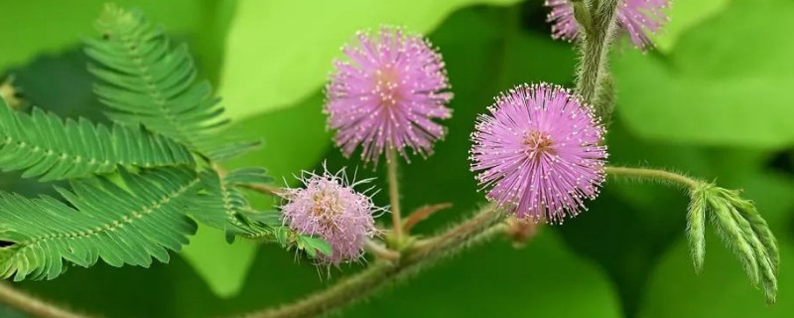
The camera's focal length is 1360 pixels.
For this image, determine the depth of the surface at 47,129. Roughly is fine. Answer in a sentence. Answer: The surface at 47,129 has a depth from the camera of 0.22 metres.
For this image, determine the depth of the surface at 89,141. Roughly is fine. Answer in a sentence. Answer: The surface at 89,141 has a depth from the camera of 0.23 metres.
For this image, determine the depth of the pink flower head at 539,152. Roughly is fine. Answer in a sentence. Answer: The pink flower head at 539,152 has a depth from the camera of 0.19 metres.
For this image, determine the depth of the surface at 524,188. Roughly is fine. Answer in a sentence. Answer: The surface at 524,188 has a depth from the camera of 0.19 metres.
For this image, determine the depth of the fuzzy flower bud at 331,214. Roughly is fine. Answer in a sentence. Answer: The fuzzy flower bud at 331,214 has a depth from the camera of 0.20 metres.
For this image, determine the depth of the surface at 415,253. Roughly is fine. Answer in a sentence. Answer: The surface at 415,253 has a depth from the camera of 0.24 metres.
